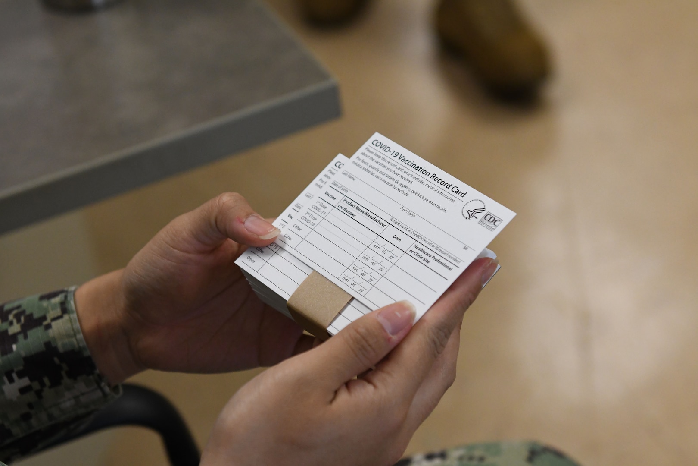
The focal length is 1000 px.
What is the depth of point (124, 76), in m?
0.60
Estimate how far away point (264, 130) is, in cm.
56.7
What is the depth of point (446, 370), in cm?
42.6
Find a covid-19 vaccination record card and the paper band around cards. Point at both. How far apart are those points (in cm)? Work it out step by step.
Covid-19 vaccination record card: at (376, 233), depth ≈ 40.8 cm
Paper band around cards: at (317, 304), depth ≈ 40.0 cm
Difference in the image plane ≈ 3.7 cm
Depth difference = 40.8 - 40.0 = 0.8 cm
Distance = sqrt(difference in the image plane^2 + depth difference^2) = sqrt(3.7^2 + 0.8^2) = 3.8 cm
